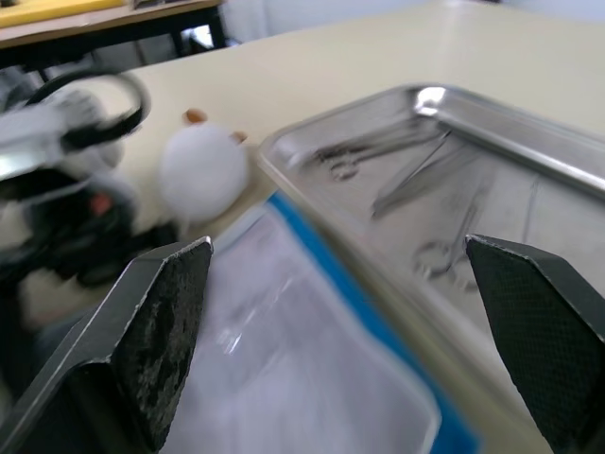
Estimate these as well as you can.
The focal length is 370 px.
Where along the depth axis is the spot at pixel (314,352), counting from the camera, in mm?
168 mm, roughly.
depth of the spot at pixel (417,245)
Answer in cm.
Roughly 22.6 cm from the viewpoint.
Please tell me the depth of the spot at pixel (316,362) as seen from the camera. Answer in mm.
165 mm, roughly.
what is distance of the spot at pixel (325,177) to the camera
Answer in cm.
It's roughly 29.3 cm from the lens.
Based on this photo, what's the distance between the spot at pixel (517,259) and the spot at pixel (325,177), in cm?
Roughly 22.3 cm.
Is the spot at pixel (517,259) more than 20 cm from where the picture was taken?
no
